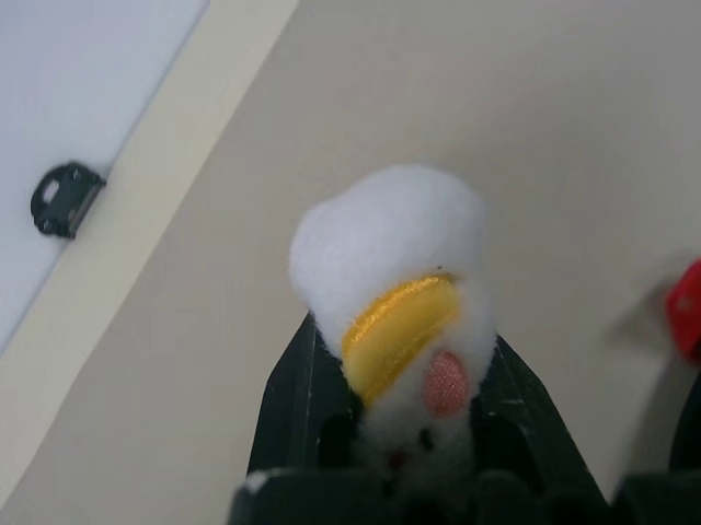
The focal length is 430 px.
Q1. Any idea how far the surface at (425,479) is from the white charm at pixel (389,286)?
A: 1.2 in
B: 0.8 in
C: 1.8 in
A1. A: 1.2 in

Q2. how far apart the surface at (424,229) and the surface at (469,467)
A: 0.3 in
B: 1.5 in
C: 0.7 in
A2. B: 1.5 in

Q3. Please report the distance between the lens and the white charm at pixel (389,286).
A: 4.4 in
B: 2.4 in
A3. B: 2.4 in

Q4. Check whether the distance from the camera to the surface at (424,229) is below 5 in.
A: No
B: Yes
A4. B: Yes

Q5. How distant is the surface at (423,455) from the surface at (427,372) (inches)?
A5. 0.5 in

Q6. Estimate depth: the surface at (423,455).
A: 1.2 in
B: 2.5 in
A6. B: 2.5 in

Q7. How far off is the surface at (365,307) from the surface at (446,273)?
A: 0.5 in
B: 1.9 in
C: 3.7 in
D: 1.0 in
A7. A: 0.5 in

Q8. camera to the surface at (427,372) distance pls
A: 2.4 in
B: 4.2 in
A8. A: 2.4 in

